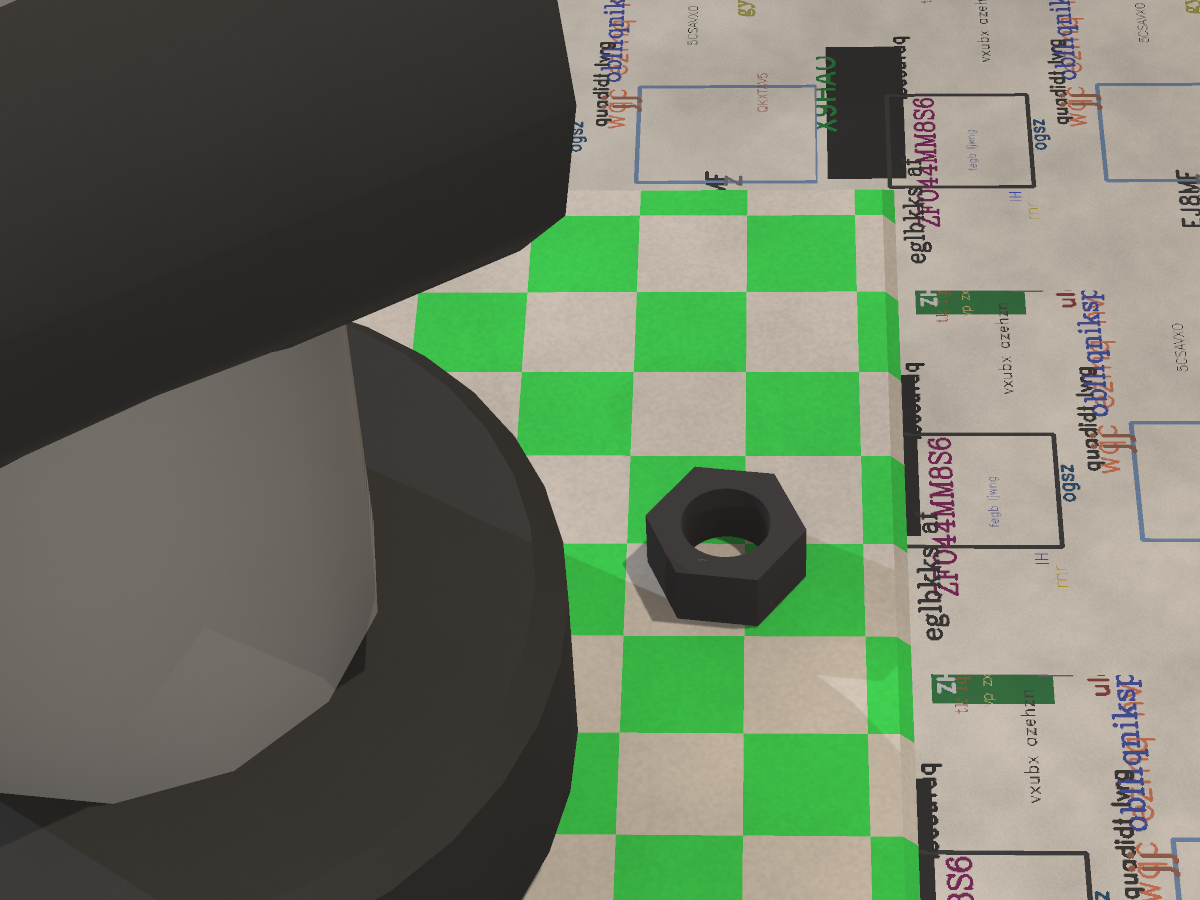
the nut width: 2.2 centimetres
